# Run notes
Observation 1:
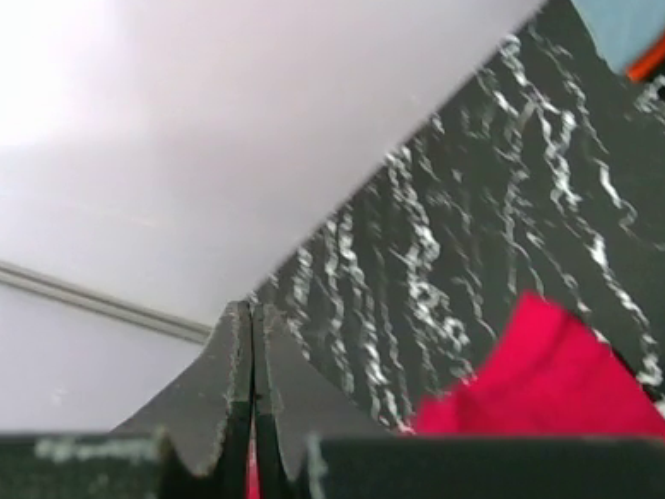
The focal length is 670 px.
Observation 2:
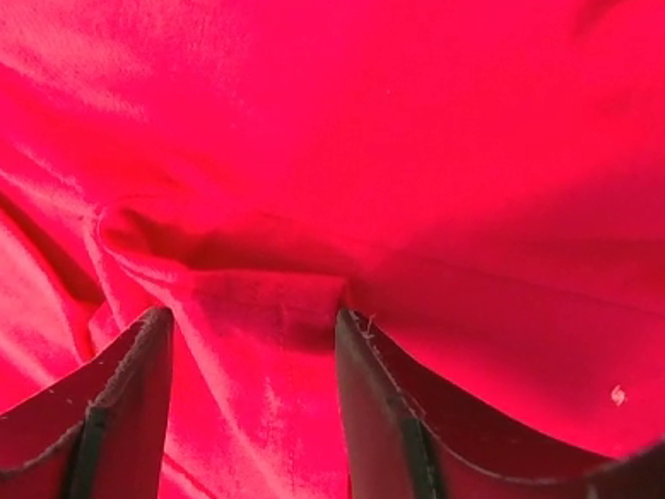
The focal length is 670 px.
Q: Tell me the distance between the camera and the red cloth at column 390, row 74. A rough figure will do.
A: 0.14 m
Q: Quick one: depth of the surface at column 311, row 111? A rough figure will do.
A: 0.15 m
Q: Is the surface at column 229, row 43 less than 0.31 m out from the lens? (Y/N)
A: Y
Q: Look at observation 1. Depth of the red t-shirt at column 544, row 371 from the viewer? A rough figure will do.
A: 0.65 m
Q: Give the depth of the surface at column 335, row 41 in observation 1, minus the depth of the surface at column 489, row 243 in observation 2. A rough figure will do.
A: 0.70 m
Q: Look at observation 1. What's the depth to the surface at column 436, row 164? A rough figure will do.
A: 0.89 m
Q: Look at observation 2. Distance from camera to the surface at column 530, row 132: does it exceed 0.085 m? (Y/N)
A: Y
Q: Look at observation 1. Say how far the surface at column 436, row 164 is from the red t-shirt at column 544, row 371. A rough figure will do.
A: 0.34 m
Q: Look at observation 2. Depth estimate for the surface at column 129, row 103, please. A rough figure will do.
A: 0.17 m
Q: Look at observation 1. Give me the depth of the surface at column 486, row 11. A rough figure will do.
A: 0.83 m
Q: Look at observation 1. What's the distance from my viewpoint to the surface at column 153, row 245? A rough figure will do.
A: 1.09 m
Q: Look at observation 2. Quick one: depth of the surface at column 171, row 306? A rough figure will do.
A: 0.17 m
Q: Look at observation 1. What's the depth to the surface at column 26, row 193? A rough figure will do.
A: 0.96 m
